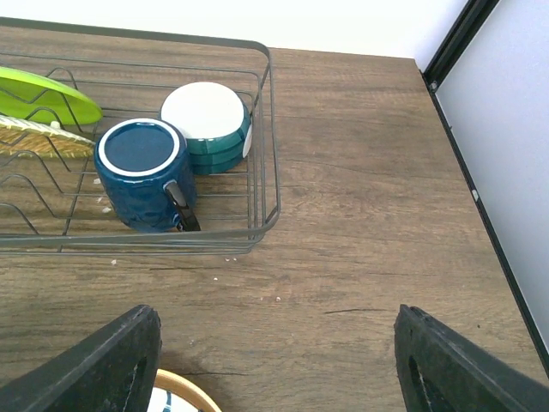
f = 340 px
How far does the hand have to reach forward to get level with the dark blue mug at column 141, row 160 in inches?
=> 8.4
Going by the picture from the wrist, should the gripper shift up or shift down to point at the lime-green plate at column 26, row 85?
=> up
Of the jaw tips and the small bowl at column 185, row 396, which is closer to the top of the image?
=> the jaw tips
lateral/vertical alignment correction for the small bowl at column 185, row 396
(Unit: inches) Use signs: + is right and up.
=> -3.0, -7.5
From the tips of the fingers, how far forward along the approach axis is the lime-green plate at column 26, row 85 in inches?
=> 10.5
